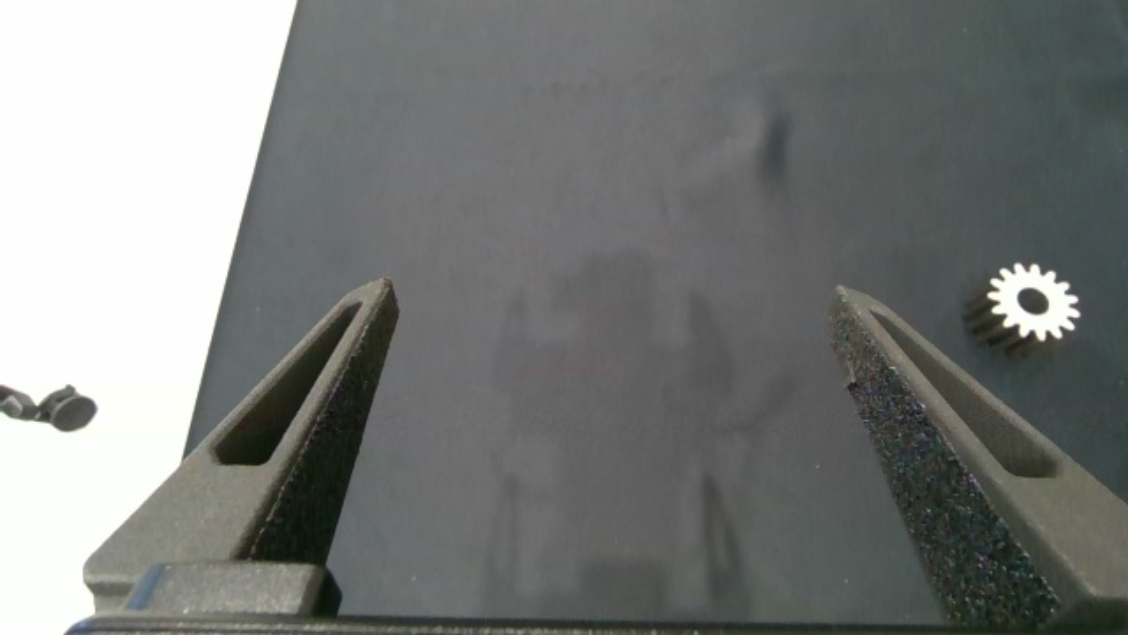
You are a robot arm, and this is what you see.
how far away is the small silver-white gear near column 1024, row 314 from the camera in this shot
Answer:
28.8cm from the camera.
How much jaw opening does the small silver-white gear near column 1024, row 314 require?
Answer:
Approximately 4.5cm.
